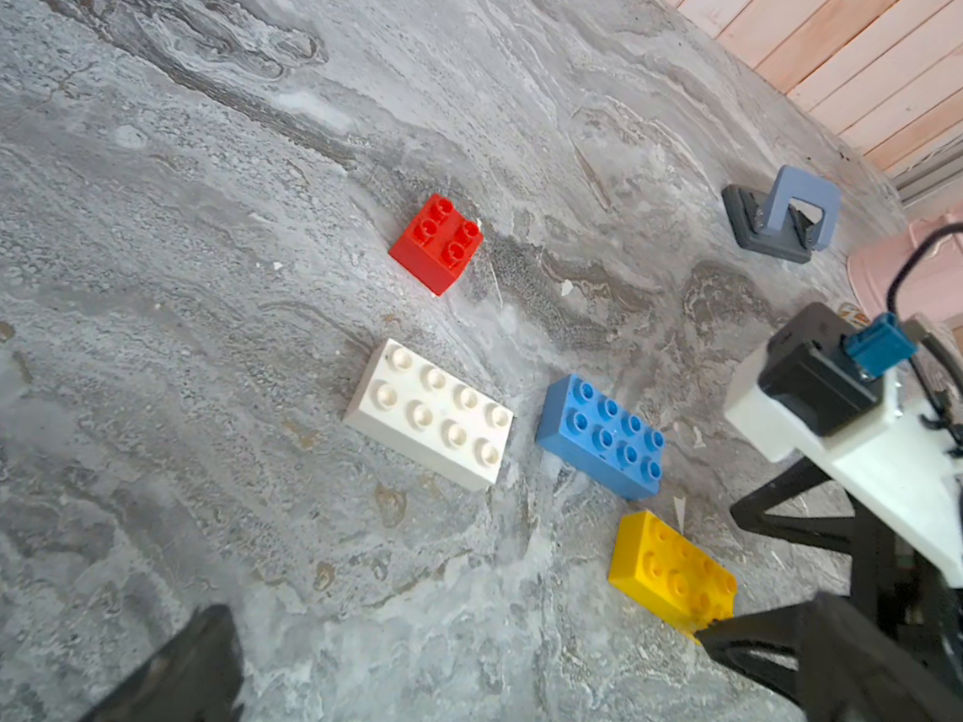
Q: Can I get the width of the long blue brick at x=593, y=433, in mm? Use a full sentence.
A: The true width of the long blue brick at x=593, y=433 is 36 mm.
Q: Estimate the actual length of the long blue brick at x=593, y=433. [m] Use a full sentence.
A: From one end to the other, the long blue brick at x=593, y=433 is roughly 0.067 m.
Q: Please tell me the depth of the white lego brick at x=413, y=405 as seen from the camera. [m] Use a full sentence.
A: The camera sees the white lego brick at x=413, y=405 at a depth of 0.221 m.
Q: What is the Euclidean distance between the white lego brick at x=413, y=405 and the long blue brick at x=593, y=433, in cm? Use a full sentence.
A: The long blue brick at x=593, y=433 lies at a distance from the white lego brick at x=413, y=405 of about 9.5 cm.
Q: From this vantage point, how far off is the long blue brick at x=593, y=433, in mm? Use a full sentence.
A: From the lens, the long blue brick at x=593, y=433 is about 272 mm away.
